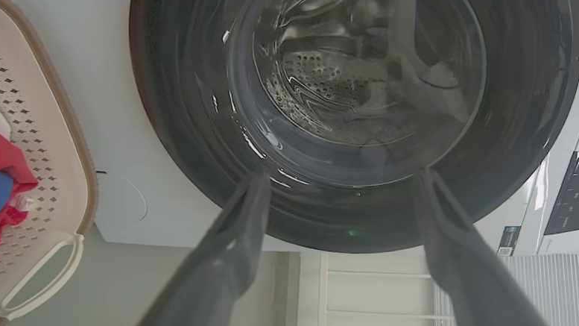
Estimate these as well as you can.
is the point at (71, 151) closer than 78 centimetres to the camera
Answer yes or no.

Yes.

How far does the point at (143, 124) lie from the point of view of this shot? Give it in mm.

Estimated at 544 millimetres.

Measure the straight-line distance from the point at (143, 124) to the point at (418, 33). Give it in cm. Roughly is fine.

Roughly 39 centimetres in a straight line.

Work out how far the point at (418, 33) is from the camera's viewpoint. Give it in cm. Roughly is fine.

Around 41 centimetres.

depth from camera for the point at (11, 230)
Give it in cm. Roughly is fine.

Maybe 51 centimetres.

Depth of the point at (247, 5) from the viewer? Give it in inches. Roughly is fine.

About 17 inches from the camera.

